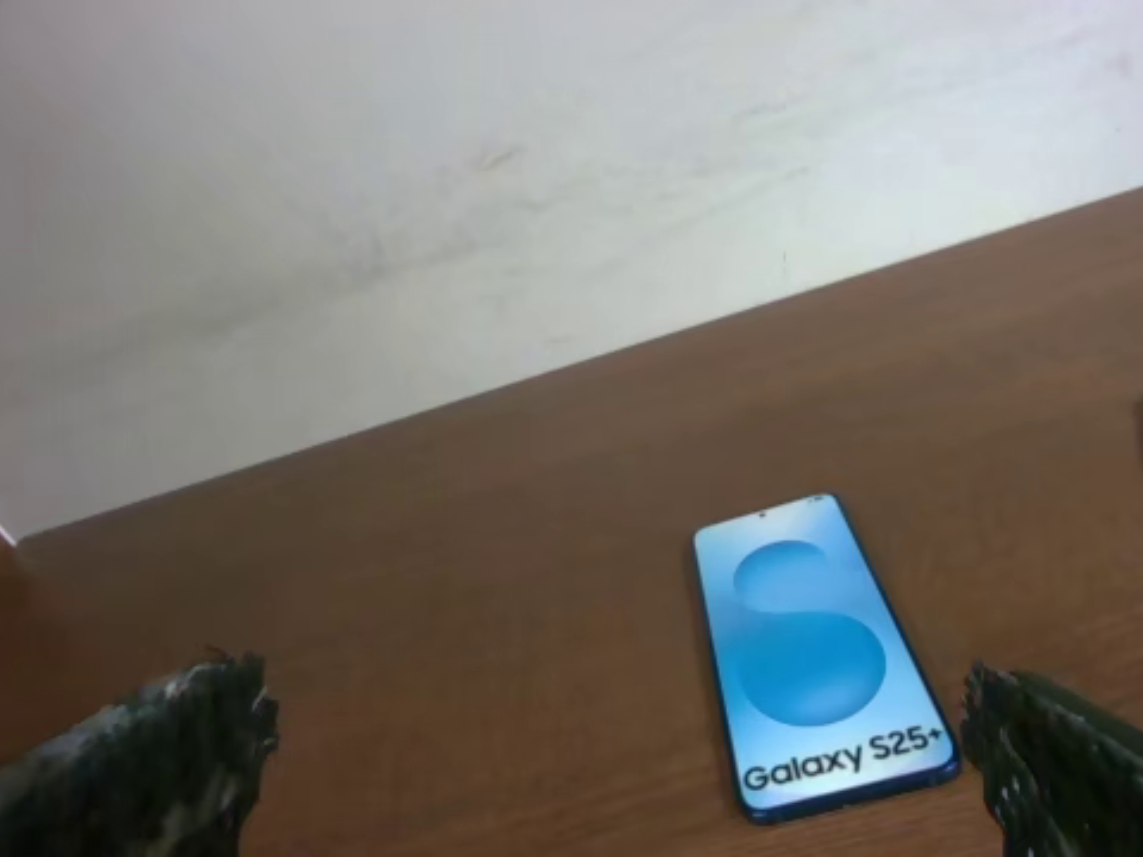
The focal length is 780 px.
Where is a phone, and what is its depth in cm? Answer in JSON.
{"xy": [841, 739], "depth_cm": 27.6}
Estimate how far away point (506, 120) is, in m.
0.546
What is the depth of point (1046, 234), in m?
0.579
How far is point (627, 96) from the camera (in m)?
0.544
